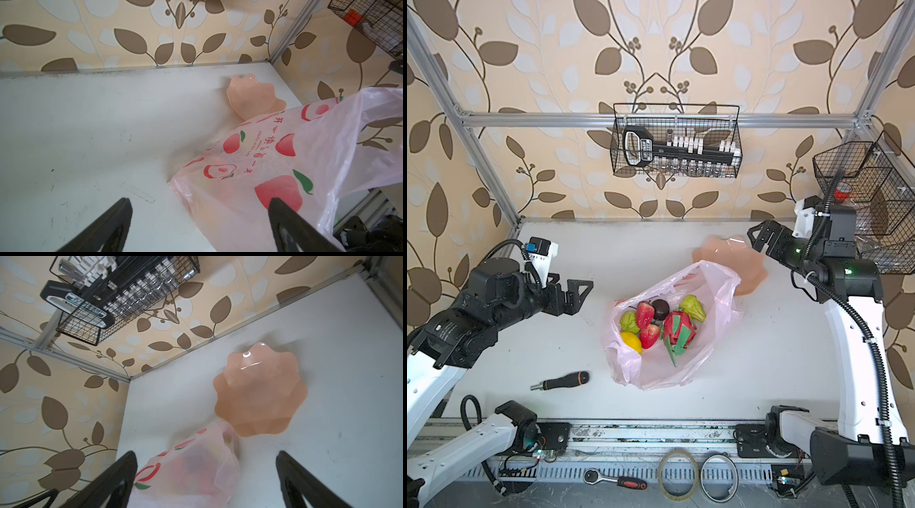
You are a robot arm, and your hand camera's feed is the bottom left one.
Q: Tell me the sideways distance I'd have to cover to line up with the peach scalloped plate at column 259, row 389. A rough figure will do.
A: right 17 cm
Q: Given the gripper's current pointing direction, how far ahead of the fingertips is the peach scalloped plate at column 259, row 389? A rough figure will do.
A: 31 cm
